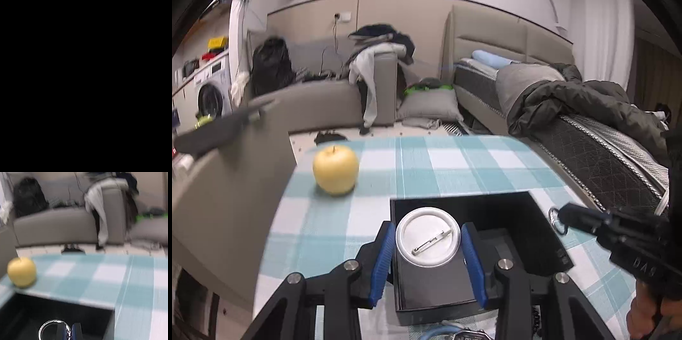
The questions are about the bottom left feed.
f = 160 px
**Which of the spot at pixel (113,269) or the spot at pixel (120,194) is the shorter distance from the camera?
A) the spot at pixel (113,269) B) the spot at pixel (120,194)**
A)

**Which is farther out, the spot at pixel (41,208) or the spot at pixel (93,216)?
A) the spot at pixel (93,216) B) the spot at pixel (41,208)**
B)

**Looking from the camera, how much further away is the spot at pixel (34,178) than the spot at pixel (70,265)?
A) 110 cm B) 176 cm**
A)

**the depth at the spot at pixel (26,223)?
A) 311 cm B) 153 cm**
B)

